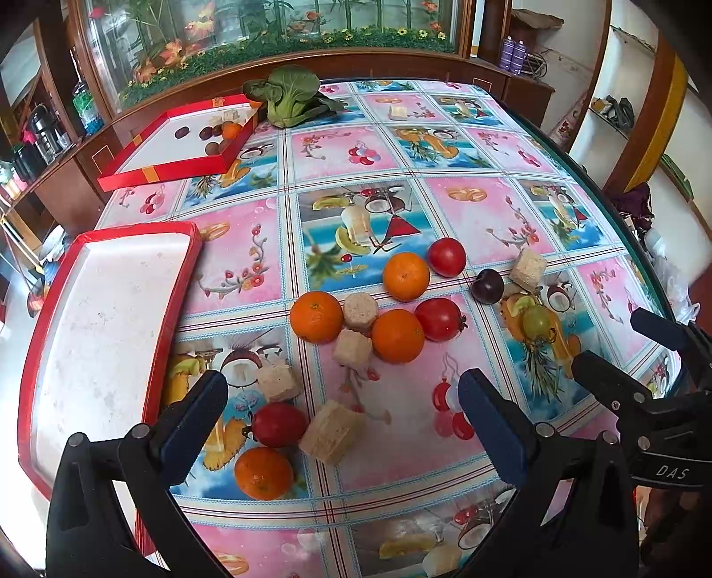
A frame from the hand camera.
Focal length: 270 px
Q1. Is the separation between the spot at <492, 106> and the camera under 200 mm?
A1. No.

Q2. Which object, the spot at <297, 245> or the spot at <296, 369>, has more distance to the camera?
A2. spot at <297, 245>

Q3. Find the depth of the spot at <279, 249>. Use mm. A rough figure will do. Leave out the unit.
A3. 242

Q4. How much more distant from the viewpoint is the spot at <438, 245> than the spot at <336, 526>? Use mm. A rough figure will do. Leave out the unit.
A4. 83

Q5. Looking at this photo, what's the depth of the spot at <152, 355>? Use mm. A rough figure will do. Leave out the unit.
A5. 185

